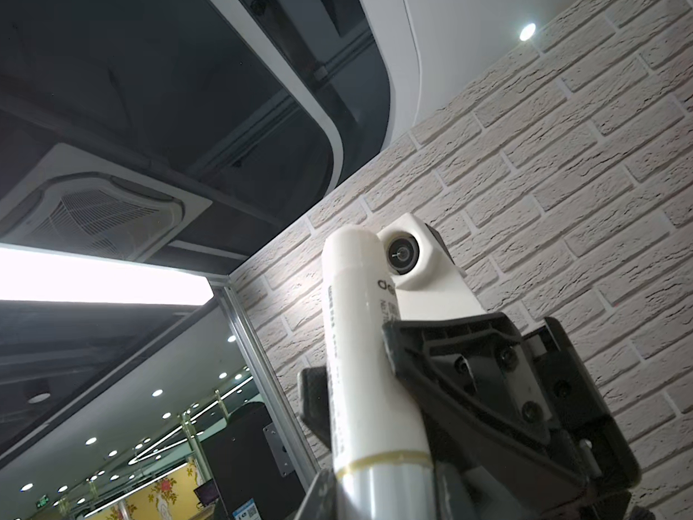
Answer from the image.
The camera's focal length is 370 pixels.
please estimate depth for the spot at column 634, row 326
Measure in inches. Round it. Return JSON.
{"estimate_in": 23}
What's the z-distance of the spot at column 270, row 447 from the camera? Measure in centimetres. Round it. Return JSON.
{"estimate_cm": 89}
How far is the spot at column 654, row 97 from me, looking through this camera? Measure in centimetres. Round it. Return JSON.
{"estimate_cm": 62}
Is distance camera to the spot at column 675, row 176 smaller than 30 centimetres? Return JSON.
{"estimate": false}
